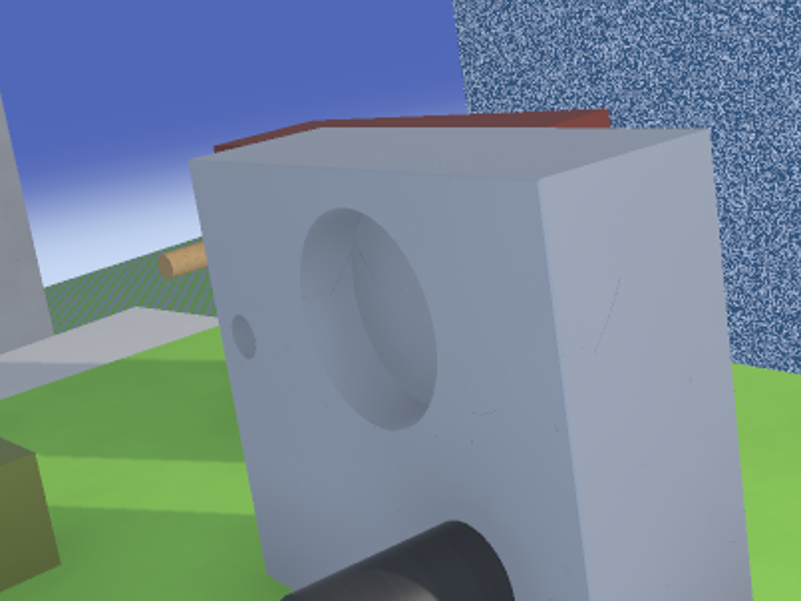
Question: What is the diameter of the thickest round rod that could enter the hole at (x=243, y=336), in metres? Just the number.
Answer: 0.012

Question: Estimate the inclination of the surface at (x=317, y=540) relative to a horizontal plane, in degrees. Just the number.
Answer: 90

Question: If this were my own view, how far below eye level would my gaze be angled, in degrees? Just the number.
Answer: 15

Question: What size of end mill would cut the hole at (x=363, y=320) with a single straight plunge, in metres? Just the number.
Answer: 0.049

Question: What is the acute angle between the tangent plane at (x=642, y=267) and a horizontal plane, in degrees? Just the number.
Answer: 90

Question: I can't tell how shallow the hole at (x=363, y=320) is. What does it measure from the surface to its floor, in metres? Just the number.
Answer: 0.015

